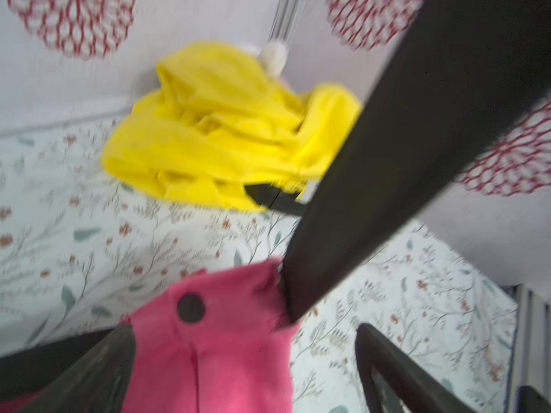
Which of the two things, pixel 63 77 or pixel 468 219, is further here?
pixel 468 219

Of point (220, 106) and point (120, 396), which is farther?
point (220, 106)

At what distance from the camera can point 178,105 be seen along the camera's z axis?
0.352 m

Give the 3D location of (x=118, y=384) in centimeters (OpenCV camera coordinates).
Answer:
(-5.6, 5.9, 7.7)

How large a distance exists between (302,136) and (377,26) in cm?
33.5

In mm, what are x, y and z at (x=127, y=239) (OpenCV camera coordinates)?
(-192, 40, 280)

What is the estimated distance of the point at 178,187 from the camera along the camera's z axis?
32.8cm

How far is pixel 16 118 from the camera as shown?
0.320 meters

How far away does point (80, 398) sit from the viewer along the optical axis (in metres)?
0.058

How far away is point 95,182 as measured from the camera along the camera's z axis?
0.306m

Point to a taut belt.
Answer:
[400,160]

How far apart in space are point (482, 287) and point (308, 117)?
1.408ft

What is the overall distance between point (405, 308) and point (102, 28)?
0.624 meters

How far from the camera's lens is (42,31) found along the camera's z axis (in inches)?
11.46

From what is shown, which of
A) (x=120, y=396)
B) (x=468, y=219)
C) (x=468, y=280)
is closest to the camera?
(x=120, y=396)

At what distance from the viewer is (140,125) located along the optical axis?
33.9 cm

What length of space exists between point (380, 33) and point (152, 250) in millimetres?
578

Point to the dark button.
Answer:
[191, 308]

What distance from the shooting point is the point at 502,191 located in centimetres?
47.3
